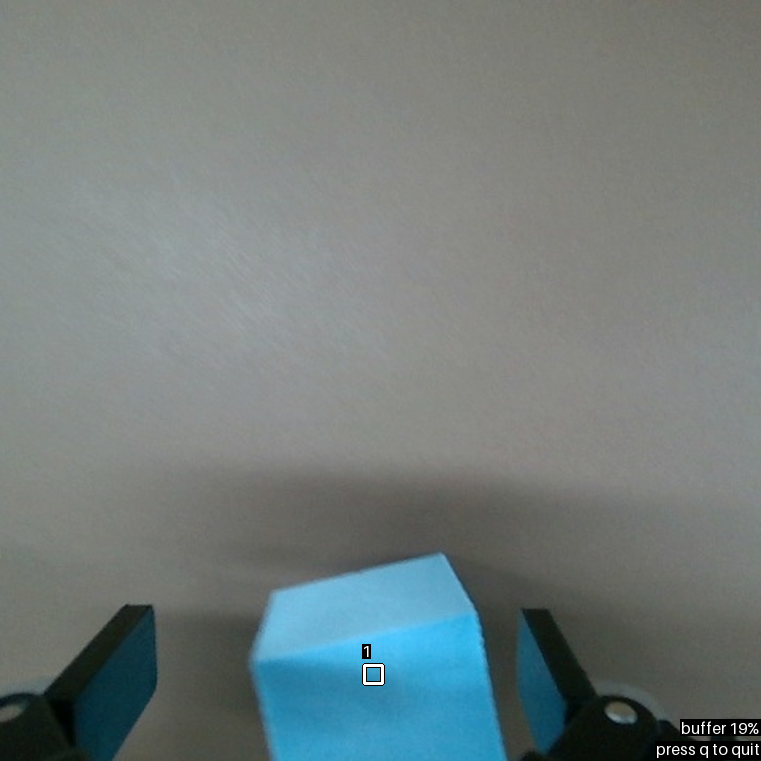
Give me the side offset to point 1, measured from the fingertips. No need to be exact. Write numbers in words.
Right nine millimetres
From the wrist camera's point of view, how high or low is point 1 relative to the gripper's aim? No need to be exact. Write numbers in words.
Down five millimetres
